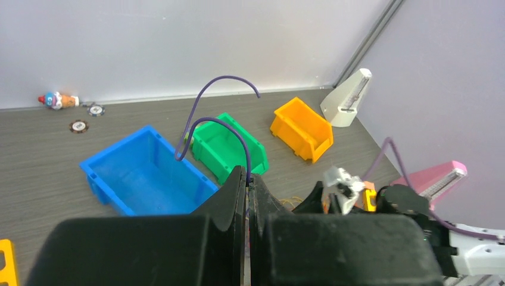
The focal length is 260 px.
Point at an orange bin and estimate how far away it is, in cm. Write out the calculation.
Location: (309, 141)
Opposite edges: (278, 108), (325, 150)
Span in the image = √((325 − 278)² + (150 − 108)²) = 63 px
True span ≈ 18.6 cm
Distance from the camera = focal length × true span ÷ span in the image = 260 × 18.6 ÷ 63 = 76.8 cm
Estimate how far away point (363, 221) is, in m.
0.034
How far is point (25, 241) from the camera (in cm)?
45.3
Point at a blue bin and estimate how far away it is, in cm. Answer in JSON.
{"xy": [149, 185], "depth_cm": 57.8}
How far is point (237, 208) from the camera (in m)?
0.087
